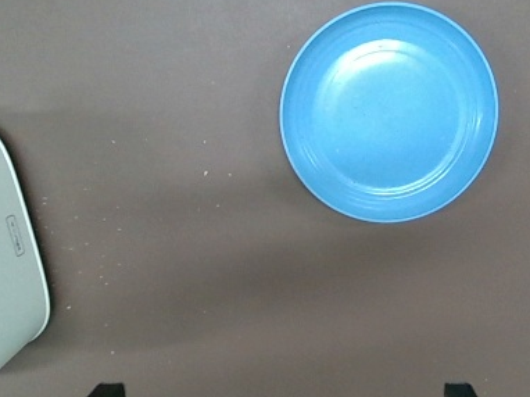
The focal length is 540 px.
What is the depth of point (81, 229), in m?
0.524
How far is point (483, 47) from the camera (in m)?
0.499
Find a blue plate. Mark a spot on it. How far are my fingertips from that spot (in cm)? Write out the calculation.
Where the fingertips would meet: pixel (287, 393), depth ≈ 16.4 cm
Blue plate: pixel (389, 107), depth ≈ 50.1 cm
Ahead = object depth - fingertip depth = 50.1 - 16.4 = 33.7 cm
Right of the fingertips ≈ 7.4 cm
Down from the fingertips ≈ -13.9 cm
Straight-line distance = sqrt(ahead^2 + right^2 + down^2) = sqrt(33.7^2 + 7.4^2 + (-13.9)^2) = 37.2 cm
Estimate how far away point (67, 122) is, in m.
0.501
